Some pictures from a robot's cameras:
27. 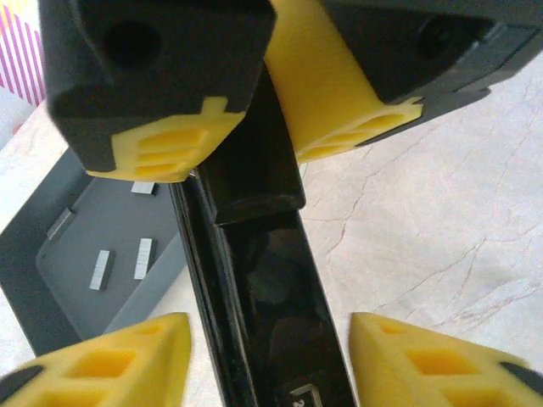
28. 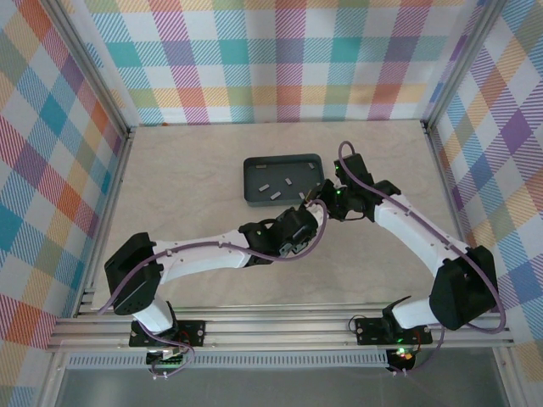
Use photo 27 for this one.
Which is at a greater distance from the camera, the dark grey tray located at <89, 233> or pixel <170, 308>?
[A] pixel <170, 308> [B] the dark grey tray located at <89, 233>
[B] the dark grey tray located at <89, 233>
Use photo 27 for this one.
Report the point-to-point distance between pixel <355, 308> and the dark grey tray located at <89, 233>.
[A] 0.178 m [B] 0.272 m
[B] 0.272 m
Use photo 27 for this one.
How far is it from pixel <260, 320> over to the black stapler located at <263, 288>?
0.007 m.
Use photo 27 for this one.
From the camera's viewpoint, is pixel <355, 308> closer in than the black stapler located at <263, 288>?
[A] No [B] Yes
[A] No
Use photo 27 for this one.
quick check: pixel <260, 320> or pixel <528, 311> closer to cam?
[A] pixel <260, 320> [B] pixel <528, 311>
[A] pixel <260, 320>
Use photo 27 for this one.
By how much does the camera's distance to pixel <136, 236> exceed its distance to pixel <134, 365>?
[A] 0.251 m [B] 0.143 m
[A] 0.251 m
